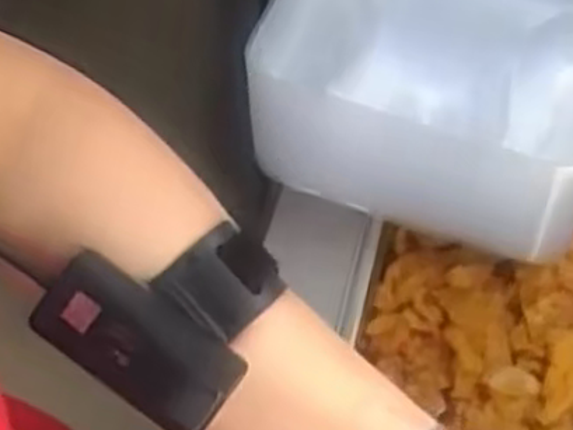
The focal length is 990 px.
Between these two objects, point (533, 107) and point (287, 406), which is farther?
point (533, 107)

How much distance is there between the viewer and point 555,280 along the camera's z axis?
2.207 feet

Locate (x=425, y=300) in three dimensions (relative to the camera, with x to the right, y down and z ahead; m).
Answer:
(0.095, 0.058, 0.687)

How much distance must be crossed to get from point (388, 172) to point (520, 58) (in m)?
0.113

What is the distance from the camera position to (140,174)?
14.88 inches

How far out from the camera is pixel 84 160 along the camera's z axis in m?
0.371

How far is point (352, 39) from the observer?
1.987ft

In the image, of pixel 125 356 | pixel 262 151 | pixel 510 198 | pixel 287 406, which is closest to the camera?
pixel 125 356

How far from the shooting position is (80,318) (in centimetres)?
33.4

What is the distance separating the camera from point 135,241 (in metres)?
0.372

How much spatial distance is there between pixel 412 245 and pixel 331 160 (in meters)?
0.152

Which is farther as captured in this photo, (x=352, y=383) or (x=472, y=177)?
(x=472, y=177)

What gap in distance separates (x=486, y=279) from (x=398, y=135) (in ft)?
0.519

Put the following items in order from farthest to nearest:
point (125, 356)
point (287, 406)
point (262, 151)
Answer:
point (262, 151) → point (287, 406) → point (125, 356)

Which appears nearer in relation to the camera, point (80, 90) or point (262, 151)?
point (80, 90)

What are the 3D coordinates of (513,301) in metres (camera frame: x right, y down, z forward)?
(0.153, 0.058, 0.673)

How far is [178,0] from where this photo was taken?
2.823 ft

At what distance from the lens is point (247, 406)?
36.2cm

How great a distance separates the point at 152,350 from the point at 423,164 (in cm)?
28.4

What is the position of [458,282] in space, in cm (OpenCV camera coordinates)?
(11.8, 4.6, 68.2)

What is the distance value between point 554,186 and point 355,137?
11.7 centimetres

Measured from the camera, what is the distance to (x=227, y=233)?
0.383m
